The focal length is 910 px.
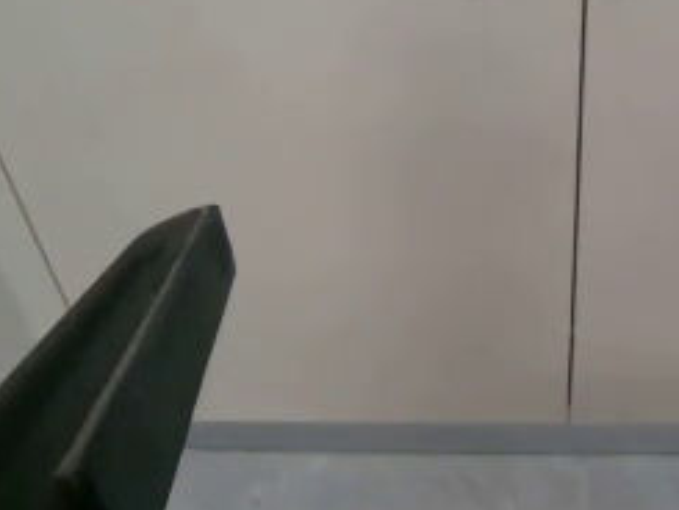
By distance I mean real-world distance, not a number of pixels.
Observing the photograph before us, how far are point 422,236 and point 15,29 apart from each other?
29.1 cm

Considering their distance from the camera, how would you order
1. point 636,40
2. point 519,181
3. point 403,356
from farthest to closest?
1. point 403,356
2. point 519,181
3. point 636,40

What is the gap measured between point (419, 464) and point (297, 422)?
14.6 cm

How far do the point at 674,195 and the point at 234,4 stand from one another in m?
0.312

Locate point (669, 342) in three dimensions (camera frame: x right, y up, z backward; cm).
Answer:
(26.2, -6.9, -68.7)

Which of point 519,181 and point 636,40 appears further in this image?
point 519,181

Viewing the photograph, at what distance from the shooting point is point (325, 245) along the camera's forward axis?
67.5 centimetres

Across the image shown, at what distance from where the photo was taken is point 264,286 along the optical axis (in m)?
0.710

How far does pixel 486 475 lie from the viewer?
0.862 metres

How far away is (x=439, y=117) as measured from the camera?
0.589 metres

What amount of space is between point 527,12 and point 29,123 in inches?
13.37

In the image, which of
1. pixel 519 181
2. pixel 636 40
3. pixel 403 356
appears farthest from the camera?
pixel 403 356

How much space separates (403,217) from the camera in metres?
0.648

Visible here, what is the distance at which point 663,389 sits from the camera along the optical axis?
721 mm

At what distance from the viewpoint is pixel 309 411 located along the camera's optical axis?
2.622 ft

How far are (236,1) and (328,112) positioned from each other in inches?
3.49

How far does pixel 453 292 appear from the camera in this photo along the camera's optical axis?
687 mm

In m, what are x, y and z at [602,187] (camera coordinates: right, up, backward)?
(0.180, 0.047, -0.601)

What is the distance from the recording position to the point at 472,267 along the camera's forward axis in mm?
667

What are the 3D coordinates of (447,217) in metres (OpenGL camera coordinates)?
(0.078, 0.027, -0.642)

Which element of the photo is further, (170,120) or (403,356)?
(403,356)

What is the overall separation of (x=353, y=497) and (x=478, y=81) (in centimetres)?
46.0
